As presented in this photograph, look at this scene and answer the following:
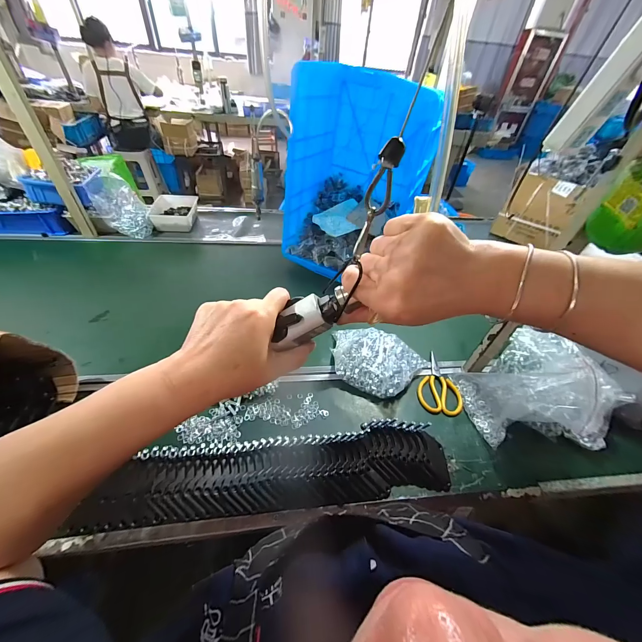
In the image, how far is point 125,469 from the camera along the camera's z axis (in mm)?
506

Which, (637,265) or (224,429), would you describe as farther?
(224,429)

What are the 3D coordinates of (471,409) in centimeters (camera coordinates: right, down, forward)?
(36.2, 21.2, 67.4)

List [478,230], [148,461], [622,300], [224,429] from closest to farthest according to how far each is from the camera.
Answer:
[622,300], [148,461], [224,429], [478,230]

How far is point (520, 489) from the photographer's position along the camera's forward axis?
561mm

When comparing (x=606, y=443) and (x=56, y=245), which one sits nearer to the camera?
(x=606, y=443)

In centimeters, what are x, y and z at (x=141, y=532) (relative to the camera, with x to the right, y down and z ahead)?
(-29.9, 35.2, 46.7)

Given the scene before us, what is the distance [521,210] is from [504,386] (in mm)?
1006

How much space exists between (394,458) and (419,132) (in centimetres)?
91.5

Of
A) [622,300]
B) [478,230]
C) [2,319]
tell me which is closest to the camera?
[622,300]

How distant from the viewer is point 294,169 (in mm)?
860

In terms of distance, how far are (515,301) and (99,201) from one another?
1314 mm

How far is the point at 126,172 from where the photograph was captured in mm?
1574

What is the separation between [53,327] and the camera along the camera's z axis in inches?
38.92

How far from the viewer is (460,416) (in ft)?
2.167

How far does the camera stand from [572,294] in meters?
0.190

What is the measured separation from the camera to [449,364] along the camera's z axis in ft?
2.478

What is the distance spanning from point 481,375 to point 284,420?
1.601ft

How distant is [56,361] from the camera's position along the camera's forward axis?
22.80 inches

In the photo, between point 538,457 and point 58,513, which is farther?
point 538,457

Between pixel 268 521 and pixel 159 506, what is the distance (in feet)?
0.625

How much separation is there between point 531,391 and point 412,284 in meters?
0.595

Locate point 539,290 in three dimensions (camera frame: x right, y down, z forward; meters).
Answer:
(0.153, -0.022, 0.197)
